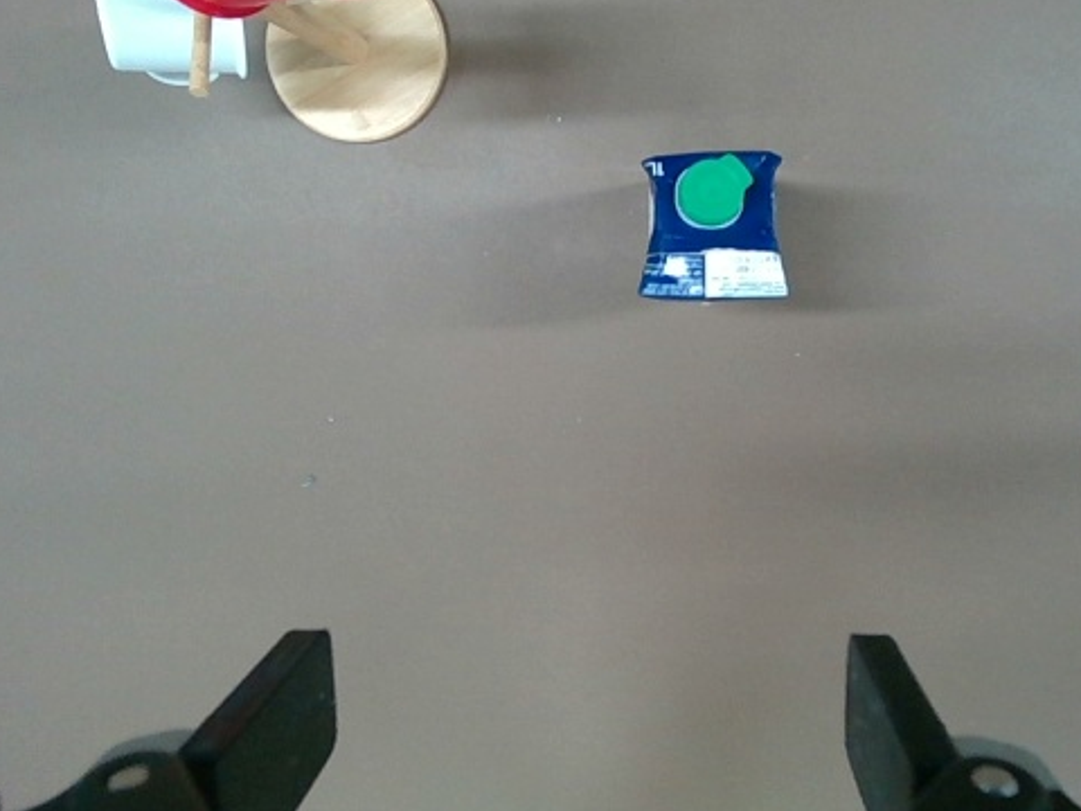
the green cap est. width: 3.1 cm
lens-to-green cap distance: 41.6 cm
